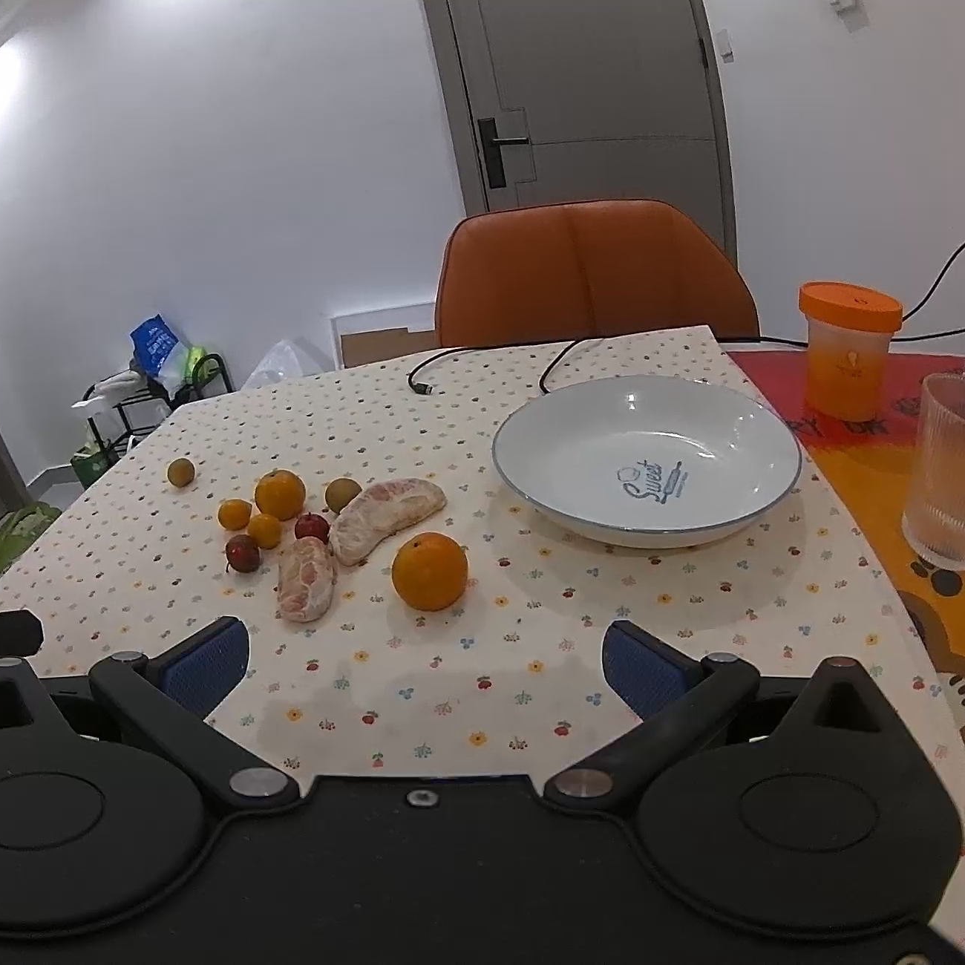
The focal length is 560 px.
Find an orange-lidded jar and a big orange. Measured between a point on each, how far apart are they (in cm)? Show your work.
Orange-lidded jar: pixel (849, 357), depth ≈ 35.2 cm
Big orange: pixel (430, 570), depth ≈ 29.0 cm
Difference across the image ≈ 38.5 cm
Depth difference = 35.2 − 29.0 = 6.2 cm
Straight-line distance = √(difference across the image² + depth difference²) = √(38.5² + 6.2²) = 39.0 cm
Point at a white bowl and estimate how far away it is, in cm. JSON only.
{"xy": [741, 446], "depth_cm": 34.8}
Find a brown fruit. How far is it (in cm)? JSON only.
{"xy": [181, 472], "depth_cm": 49.3}
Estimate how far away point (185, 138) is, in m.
1.56
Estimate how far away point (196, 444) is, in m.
0.59
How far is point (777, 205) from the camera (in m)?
1.13
